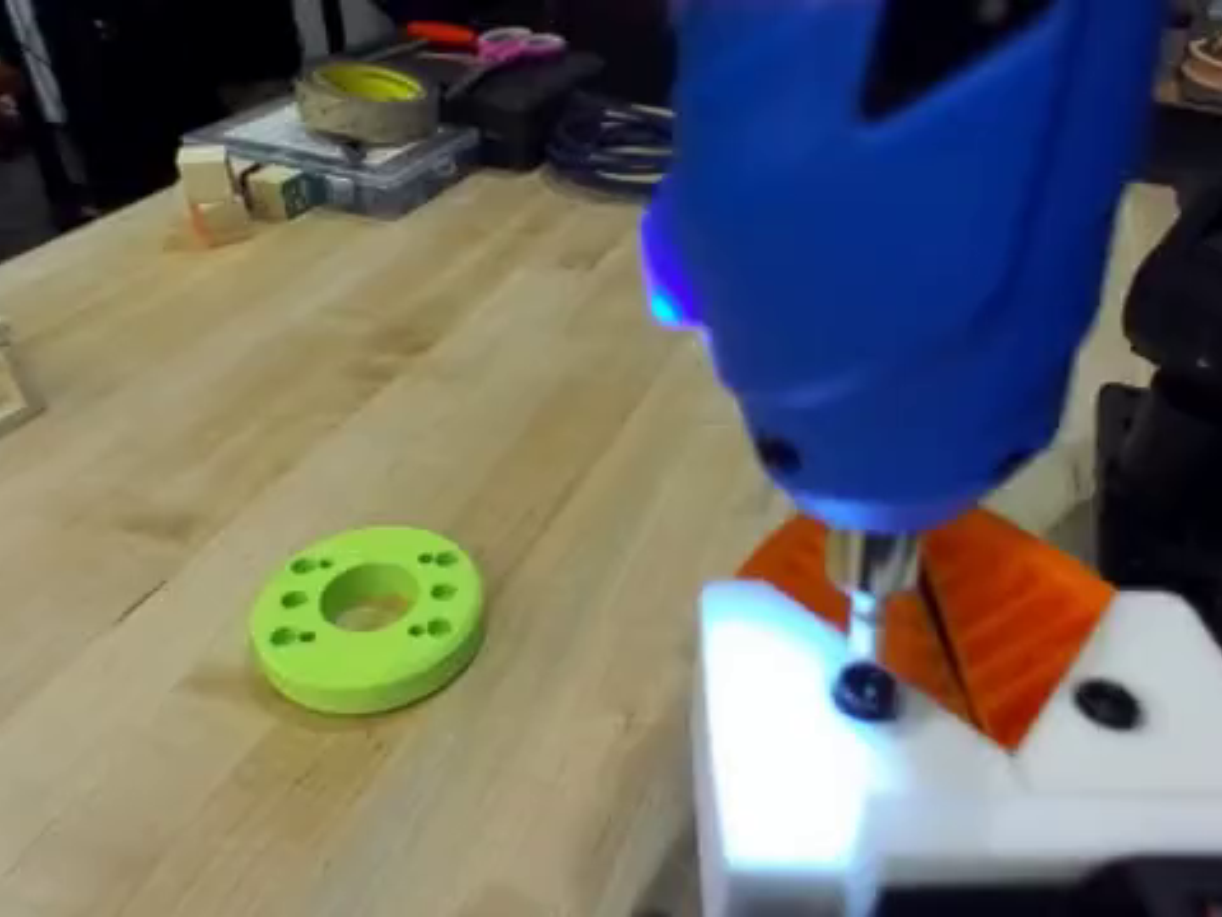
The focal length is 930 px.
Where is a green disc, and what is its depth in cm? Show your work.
Position in the image: (362, 625)
Endpoints: (250, 621), (482, 621)
Span in pixels = 482 - 250 = 232 px
Physical span: about 8.7 cm
Distance from the camera = focal length * physical span / span in pixels = 930 * 8.7 / 232 = 34.9 cm
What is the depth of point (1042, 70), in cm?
7.3
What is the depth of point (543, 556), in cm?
41.6
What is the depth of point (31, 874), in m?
0.29
